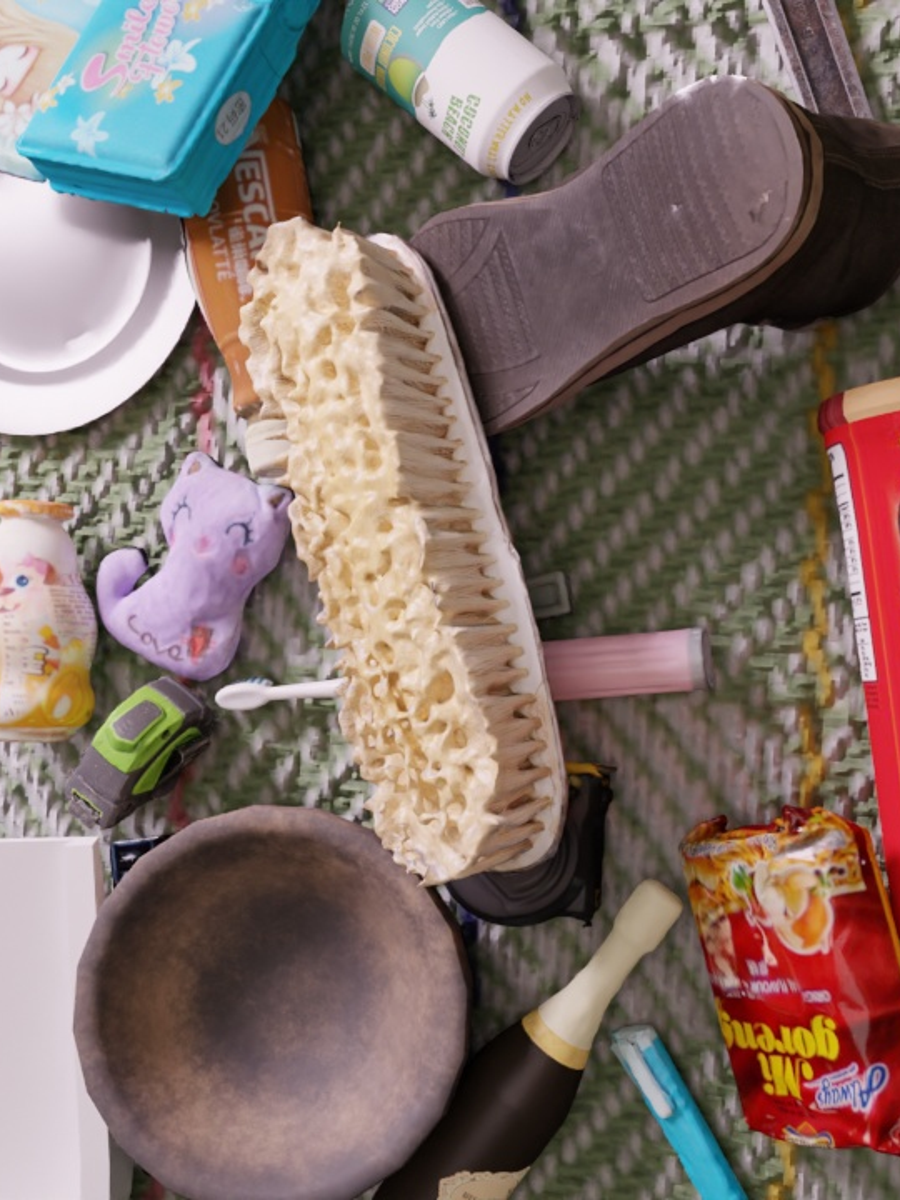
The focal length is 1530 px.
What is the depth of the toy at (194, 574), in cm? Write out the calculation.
Opposite edges: (235, 472), (147, 660)
True size across the view: about 9.4 cm
Apparent size = sqrt((235 - 147)^2 + (660 - 472)^2) = 208 px
Distance from the camera = focal length * true size / apparent size = 1530 * 9.4 / 208 = 69.1 cm
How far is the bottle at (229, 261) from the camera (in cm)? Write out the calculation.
Opposite edges: (291, 116), (253, 473)
True size across the view: about 15.8 cm
Apparent size = sqrt((291 - 253)^2 + (473 - 116)^2) = 359 px
Distance from the camera = focal length * true size / apparent size = 1530 * 15.8 / 359 = 67.3 cm
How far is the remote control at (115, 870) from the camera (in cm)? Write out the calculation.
Opposite edges: (145, 837), (132, 1198)
True size across the view: about 16.4 cm
Apparent size = sqrt((145 - 132)^2 + (1198 - 837)^2) = 361 px
Distance from the camera = focal length * true size / apparent size = 1530 * 16.4 / 361 = 69.5 cm
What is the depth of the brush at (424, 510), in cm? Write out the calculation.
Opposite edges: (302, 218), (500, 873)
True size across the view: about 27.1 cm
Apparent size = sqrt((500 - 302)^2 + (873 - 218)^2) = 684 px
Distance from the camera = focal length * true size / apparent size = 1530 * 27.1 / 684 = 60.6 cm
